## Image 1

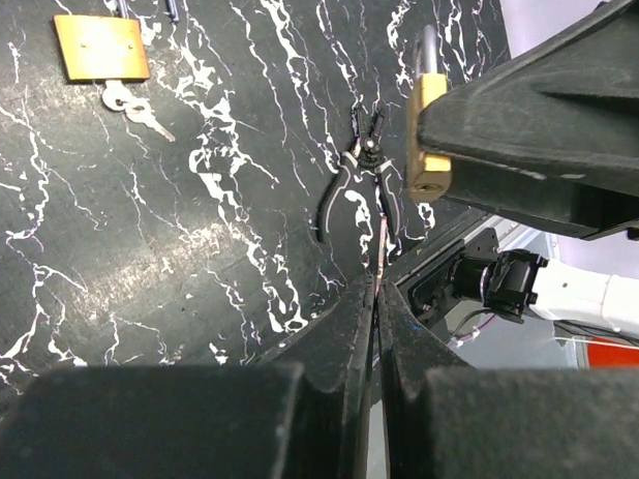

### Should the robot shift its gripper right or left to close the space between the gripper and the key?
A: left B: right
A

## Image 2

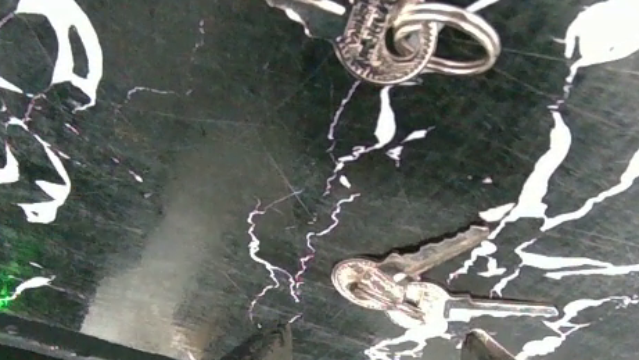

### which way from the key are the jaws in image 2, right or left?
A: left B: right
A

